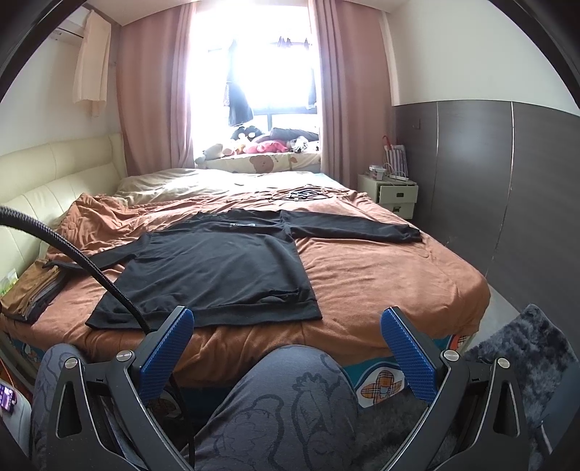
closest between pixel column 189, row 105 and pixel column 415, row 198 ... Pixel column 189, row 105.
pixel column 189, row 167 depth estimate ... 1.7 meters.
relative depth pixel column 320, row 136 wrt pixel column 288, row 249 ... 1.2 meters.
